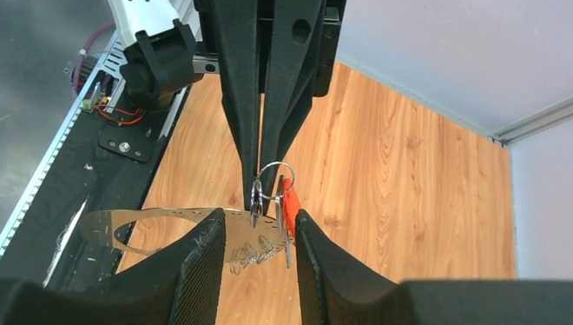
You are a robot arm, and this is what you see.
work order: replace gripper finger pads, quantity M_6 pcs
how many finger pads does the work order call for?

M_6 pcs

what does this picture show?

two dark robot grippers meeting around a small metal ring with thin metal pieces on it, above a wood-grain surface.

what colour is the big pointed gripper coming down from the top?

black

How far back from the lens is the point seen at column 289, row 201? Reply in plain English.

From where the picture was taken, the point seen at column 289, row 201 is about 16.2 centimetres away.

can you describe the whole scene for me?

a dark gripper's jaws are at the bottom of the view, close to a small bunch of metal pieces on a ring, with something red among them. a black robot arm with pointed fingers reaches down from the top, over a wood-grain surface. there's a metal rail and some wiring on the left, and pale panels on the right.

